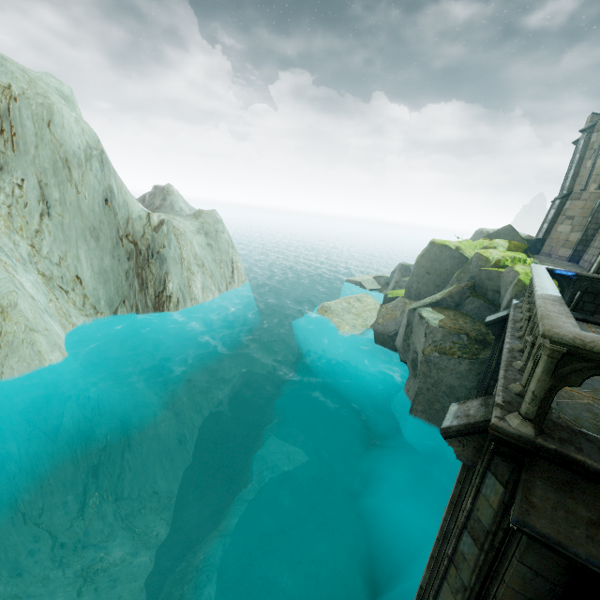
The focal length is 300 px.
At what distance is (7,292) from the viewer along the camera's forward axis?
1254 centimetres

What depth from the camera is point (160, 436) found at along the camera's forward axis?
17.0 m

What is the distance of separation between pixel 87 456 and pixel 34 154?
1581cm

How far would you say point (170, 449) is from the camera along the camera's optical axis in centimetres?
1752

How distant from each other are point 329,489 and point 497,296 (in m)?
11.2

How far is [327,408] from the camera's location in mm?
18625

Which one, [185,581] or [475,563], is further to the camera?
[185,581]

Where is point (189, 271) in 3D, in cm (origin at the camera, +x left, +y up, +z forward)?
(807, 209, 2197)

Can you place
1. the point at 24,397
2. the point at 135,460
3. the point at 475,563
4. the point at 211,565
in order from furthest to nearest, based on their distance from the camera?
the point at 135,460 > the point at 24,397 > the point at 211,565 > the point at 475,563

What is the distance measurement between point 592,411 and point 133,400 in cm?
1803

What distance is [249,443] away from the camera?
21031 mm

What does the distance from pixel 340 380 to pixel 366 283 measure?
1687 cm

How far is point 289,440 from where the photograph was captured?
15.8 meters

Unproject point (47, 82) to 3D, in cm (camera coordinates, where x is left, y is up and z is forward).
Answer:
(1499, 1293, 1780)

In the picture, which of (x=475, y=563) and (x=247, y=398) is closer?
(x=475, y=563)

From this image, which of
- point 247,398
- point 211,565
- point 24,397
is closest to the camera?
point 211,565

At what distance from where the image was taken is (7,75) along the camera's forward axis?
50.6ft

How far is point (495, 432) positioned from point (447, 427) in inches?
36.6

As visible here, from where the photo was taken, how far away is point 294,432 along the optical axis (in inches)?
642

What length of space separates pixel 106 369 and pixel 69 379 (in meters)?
2.66

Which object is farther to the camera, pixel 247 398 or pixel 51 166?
pixel 247 398

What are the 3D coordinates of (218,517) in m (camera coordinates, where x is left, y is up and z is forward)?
(4.23, -11.37, 15.65)

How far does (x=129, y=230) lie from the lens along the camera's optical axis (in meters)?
19.5
